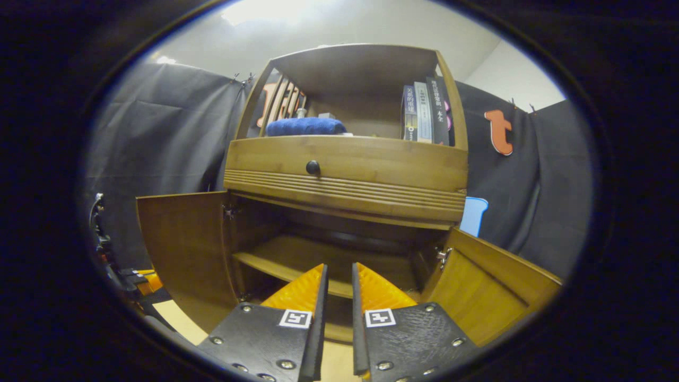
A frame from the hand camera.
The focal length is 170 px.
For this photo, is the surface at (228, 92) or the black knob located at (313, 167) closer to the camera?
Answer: the black knob located at (313, 167)
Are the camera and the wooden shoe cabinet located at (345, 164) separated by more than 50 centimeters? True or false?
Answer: false
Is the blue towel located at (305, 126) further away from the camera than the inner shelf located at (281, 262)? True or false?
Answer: false
